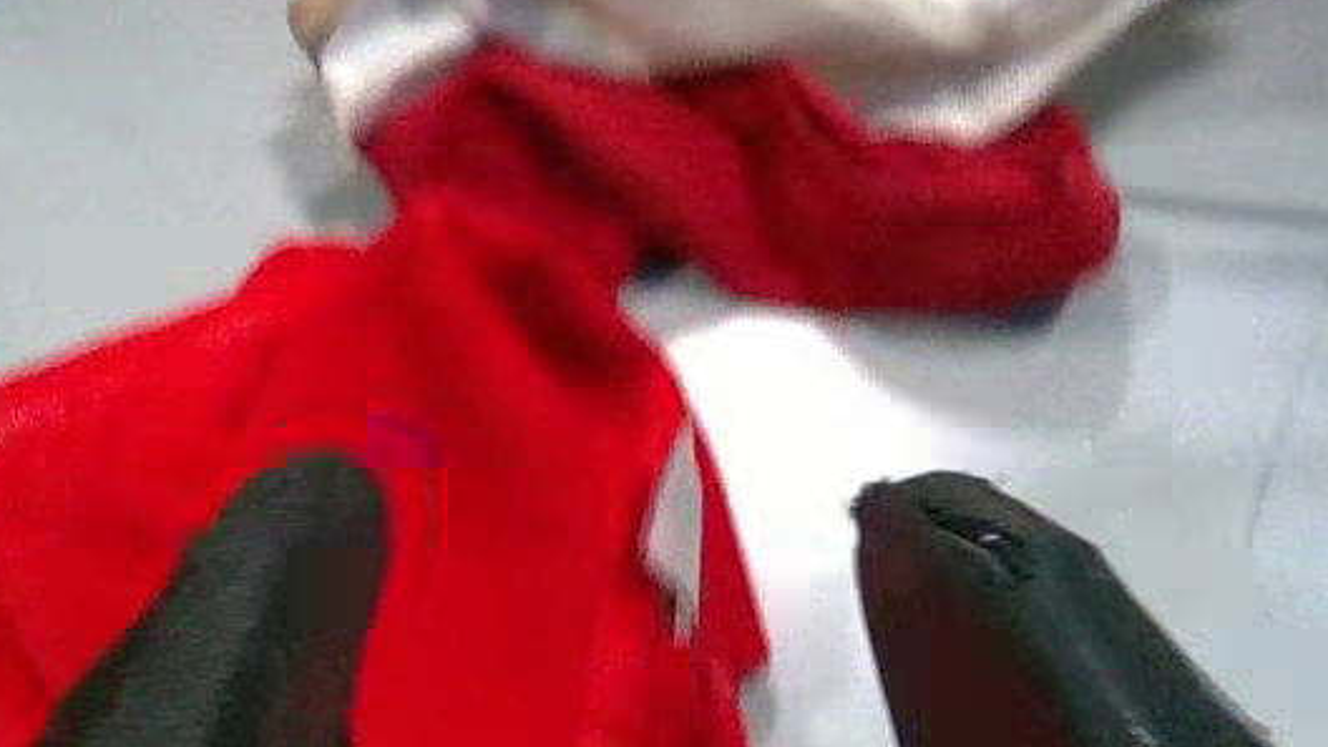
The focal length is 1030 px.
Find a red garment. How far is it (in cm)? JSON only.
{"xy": [738, 169], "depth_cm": 24.1}
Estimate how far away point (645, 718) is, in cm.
13.6
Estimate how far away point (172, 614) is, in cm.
7.0
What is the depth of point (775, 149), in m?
0.239
